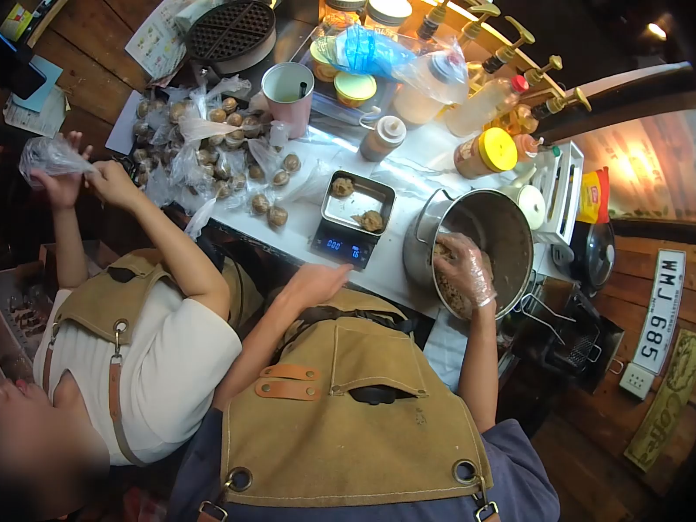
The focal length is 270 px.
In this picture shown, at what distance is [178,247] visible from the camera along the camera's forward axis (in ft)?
1.045

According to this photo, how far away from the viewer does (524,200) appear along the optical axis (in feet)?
1.625

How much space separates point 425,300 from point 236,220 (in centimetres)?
49.0

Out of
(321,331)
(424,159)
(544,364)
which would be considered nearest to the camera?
(321,331)

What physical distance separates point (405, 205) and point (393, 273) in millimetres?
163

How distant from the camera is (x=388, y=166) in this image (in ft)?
1.967

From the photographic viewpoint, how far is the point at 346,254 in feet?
1.912

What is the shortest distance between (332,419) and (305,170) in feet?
1.620

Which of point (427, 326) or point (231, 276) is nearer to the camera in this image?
point (231, 276)

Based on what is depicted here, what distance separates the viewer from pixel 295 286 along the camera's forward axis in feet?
1.583

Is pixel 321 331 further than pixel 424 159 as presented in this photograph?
No

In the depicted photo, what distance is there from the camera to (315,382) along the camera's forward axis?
26.7 cm

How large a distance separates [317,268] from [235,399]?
12.20 inches

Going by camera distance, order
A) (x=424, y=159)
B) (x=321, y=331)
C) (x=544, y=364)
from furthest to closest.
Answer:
(x=424, y=159), (x=544, y=364), (x=321, y=331)

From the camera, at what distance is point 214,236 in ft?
4.291

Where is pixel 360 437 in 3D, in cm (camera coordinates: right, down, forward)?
(1.3, 15.5, 19.8)

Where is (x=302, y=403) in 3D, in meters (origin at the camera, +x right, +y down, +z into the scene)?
(-0.045, 0.145, 0.241)

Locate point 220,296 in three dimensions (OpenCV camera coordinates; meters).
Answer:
(-0.196, 0.056, 0.379)

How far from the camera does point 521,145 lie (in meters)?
0.475

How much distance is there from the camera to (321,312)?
17.87 inches

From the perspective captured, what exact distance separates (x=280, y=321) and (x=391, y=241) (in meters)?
0.315

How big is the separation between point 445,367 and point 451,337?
0.089 m
